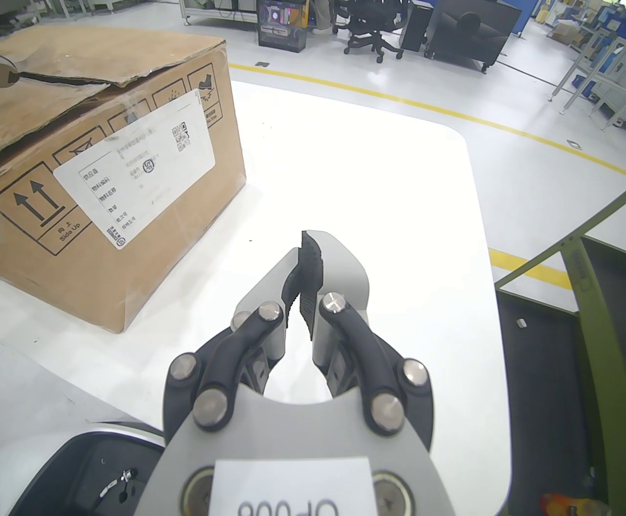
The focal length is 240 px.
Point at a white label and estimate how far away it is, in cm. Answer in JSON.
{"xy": [124, 180], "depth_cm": 16.6}
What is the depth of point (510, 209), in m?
1.28
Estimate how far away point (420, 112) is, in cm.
182.1
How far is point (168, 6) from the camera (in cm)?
320.5
